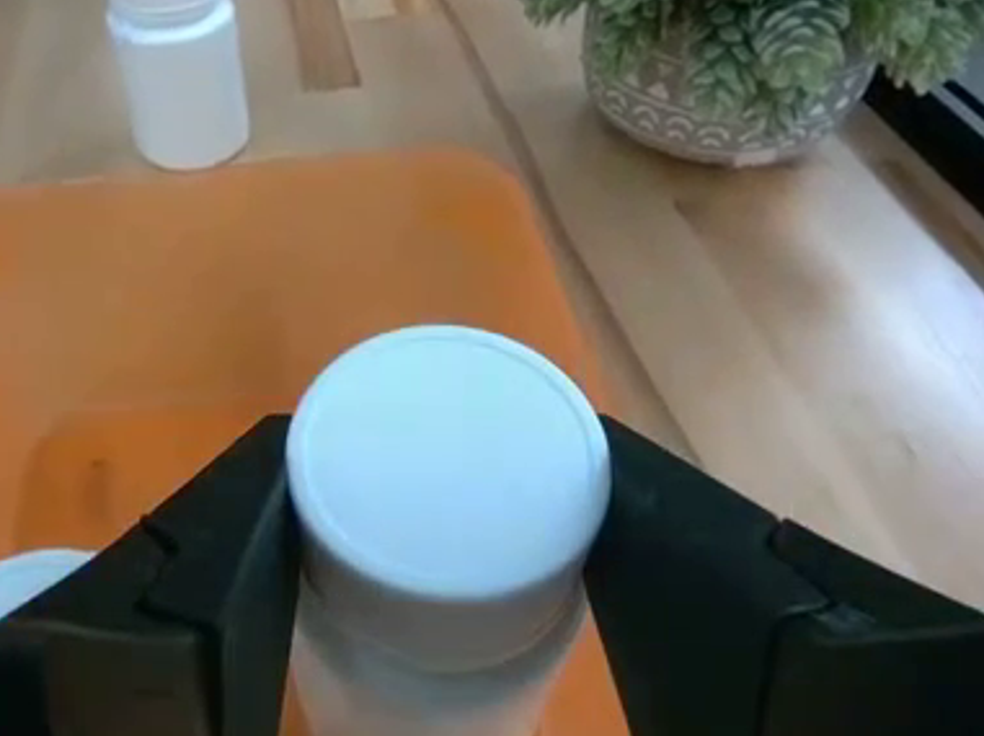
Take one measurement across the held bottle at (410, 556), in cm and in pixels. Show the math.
True size ≈ 3.0 cm
Opposite edges: (303, 556), (587, 556)
Size in pixels = 587 - 303 = 284 px
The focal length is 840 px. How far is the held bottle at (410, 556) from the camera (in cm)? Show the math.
Distance from the camera = focal length × true size / size in pixels = 840 × 3.0 / 284 = 8.9 cm
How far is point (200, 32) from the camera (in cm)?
25.3
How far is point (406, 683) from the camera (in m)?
0.098
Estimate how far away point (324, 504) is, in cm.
8.9
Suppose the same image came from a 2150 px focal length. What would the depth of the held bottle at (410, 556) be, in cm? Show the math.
Distance from the camera = focal length × true size / size in pixels = 2150 × 3.0 / 284 = 22.7 cm
